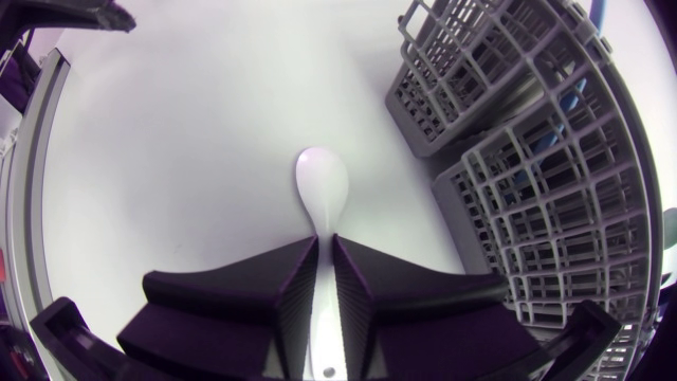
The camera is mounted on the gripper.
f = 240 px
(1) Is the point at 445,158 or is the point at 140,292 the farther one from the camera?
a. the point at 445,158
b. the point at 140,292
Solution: a
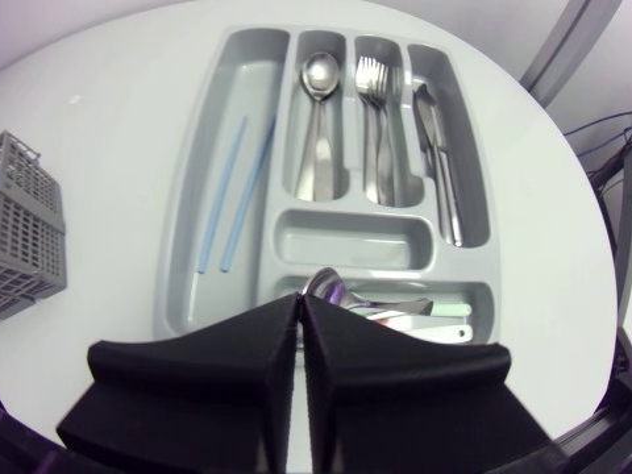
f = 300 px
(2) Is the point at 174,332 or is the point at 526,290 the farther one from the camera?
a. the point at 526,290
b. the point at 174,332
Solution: a
